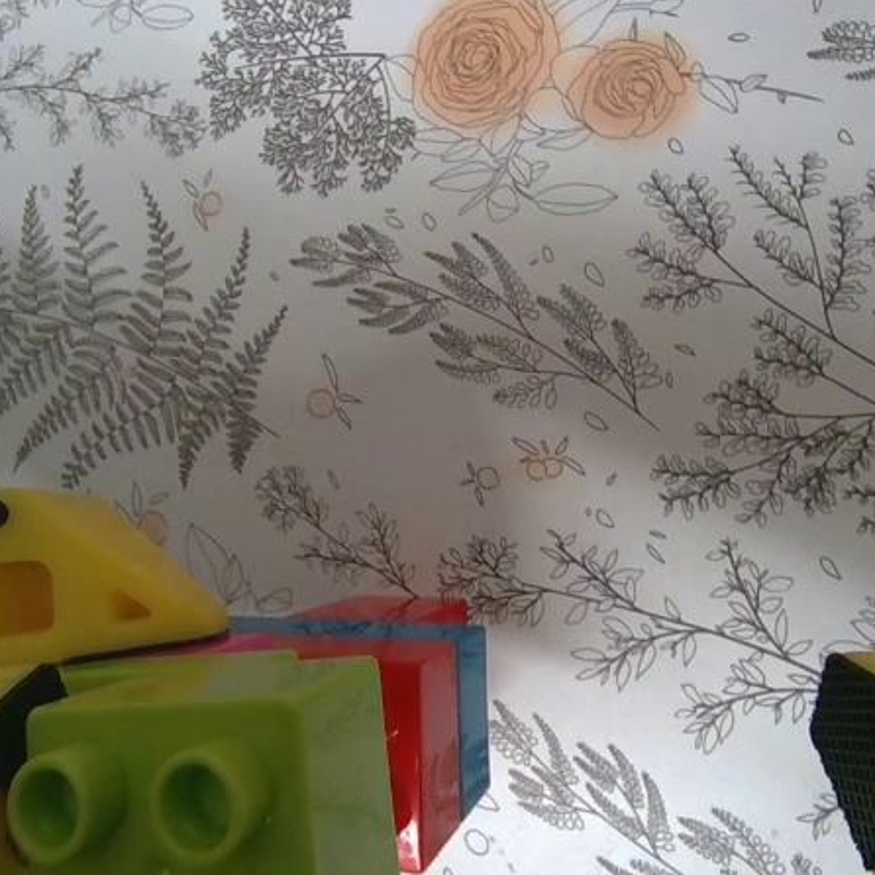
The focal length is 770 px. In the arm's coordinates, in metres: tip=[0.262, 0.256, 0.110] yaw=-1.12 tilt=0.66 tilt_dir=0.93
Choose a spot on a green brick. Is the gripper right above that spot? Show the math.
Green brick: at (205, 768)
Going straight down, the gripper lands at: (577, 599)
Offset right in the image ≈ -0.016 m
Offset up in the image ≈ -0.002 m
Image right, in the arm's axes = (cos(yaw), sin(yaw)) = (cos(-1.12), sin(-1.12)) = (0.436, -0.900)
Image up, in the arm's axes = (-sin(yaw), cos(yaw)) = (0.900, 0.436)
Move = offset right · image right + offset up · image up = -0.016 · (0.436, -0.900) + (-0.002) · (0.900, 0.436) = (-0.009, 0.014) m
Goal = tip + move = (0.262, 0.256) + (-0.009, 0.014) = (0.253, 0.270) m
Length of the move = √((-0.009)² + 0.014²) = 0.017 m
Lined up (within 0.02 m)? 0.017 < 0.02, so yes
